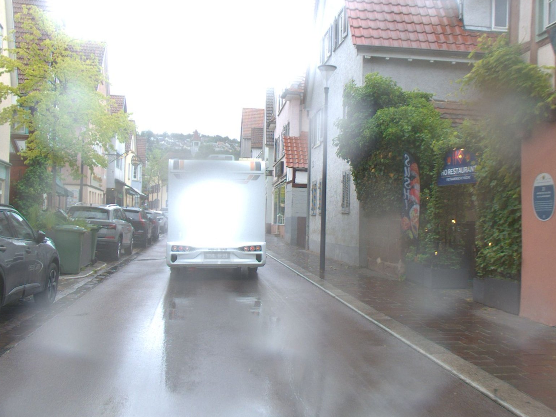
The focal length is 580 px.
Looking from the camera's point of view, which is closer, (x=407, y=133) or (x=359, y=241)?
(x=407, y=133)

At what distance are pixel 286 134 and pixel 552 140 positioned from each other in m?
25.5

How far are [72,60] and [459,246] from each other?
9.65 metres

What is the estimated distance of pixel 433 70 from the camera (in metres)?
16.5

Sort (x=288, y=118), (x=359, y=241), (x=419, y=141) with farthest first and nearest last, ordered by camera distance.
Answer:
(x=288, y=118)
(x=359, y=241)
(x=419, y=141)

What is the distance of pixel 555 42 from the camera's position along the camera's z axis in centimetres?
715

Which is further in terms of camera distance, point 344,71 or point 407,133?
point 344,71

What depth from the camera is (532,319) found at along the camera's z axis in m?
8.28

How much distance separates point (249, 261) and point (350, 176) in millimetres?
5696

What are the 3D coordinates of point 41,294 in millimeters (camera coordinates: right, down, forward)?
(-3530, 1228, 8647)

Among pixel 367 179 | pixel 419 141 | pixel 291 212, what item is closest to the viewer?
pixel 419 141

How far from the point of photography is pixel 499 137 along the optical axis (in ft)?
29.3

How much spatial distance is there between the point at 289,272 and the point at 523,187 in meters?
7.59

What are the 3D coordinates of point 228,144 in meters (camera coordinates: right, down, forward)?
(-1.09, -1.35, 12.82)

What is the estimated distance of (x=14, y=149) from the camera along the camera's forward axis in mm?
25354

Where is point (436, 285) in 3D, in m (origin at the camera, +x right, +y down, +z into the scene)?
(3.14, 1.47, 11.54)

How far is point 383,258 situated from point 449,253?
272cm

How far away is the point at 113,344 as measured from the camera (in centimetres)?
691

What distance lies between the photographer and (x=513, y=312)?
8940 millimetres

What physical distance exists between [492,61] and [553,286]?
3211 mm

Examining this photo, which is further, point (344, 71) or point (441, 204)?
point (344, 71)

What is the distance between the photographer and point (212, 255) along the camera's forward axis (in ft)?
41.6

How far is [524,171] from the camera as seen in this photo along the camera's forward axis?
28.4 ft
